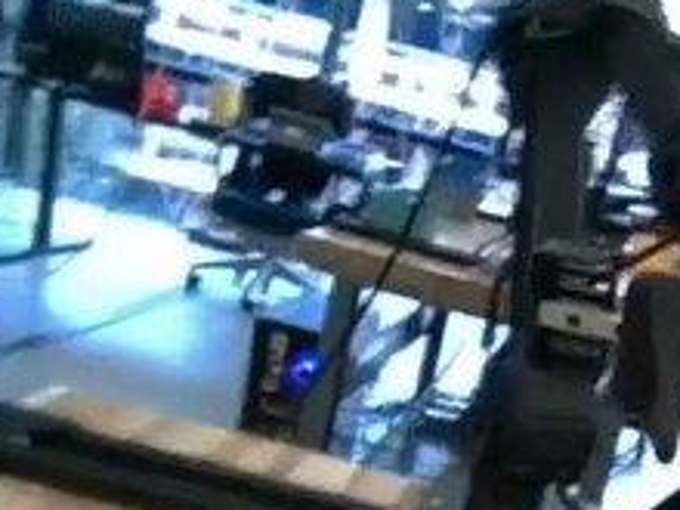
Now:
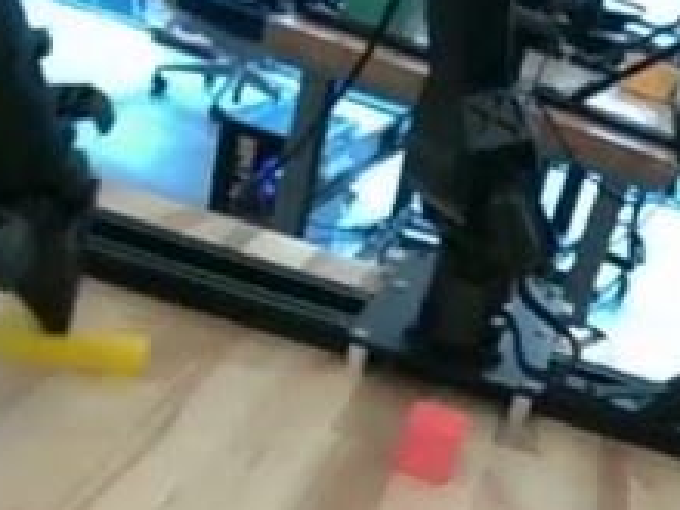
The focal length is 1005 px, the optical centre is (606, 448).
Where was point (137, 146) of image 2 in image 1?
[171, 341]
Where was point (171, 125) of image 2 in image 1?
[203, 318]
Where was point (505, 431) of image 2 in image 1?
out of view
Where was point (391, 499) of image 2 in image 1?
out of view
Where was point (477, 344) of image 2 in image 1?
out of view
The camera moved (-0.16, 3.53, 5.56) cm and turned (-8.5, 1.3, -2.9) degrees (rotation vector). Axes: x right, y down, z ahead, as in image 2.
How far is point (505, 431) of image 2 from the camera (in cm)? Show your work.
Match in image 1: out of view, so can't triangulate
Depth by eye ≈ 62.9 cm
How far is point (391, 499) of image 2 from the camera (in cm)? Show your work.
Match in image 1: out of view, so can't triangulate
Depth by eye ≈ 51.7 cm
